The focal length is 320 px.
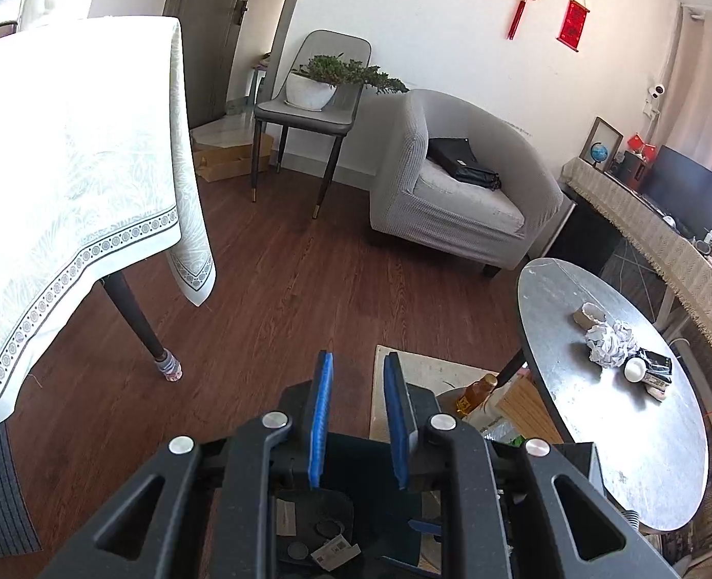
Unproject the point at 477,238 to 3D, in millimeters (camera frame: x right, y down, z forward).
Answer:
(473, -197, 1157)

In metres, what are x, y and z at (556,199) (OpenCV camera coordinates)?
(0.775, -0.343, 1.003)

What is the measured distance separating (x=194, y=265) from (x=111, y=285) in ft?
0.517

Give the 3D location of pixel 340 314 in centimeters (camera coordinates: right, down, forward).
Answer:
(-4.8, 7.7, 97.1)

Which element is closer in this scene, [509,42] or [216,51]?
[509,42]

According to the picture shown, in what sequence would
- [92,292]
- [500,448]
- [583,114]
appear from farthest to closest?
[583,114], [92,292], [500,448]

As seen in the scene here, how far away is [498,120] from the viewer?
4.277 feet

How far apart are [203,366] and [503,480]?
0.779 metres

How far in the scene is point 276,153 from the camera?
5.352ft

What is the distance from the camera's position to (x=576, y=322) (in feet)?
1.099

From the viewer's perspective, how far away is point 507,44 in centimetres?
109.5

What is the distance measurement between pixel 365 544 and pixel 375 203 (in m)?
1.098

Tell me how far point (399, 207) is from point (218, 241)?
677mm

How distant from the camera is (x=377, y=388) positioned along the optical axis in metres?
0.806

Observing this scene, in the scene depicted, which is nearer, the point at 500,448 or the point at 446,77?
the point at 500,448

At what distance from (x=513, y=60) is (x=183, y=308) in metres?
1.820

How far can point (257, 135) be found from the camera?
1.165 m

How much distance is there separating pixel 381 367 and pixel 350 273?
1.309ft

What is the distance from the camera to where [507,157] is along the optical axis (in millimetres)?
1243

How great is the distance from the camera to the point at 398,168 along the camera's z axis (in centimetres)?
102.1

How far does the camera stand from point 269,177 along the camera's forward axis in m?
1.553

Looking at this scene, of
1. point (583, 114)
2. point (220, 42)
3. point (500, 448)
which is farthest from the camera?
point (220, 42)

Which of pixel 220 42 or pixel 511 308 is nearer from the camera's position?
pixel 511 308
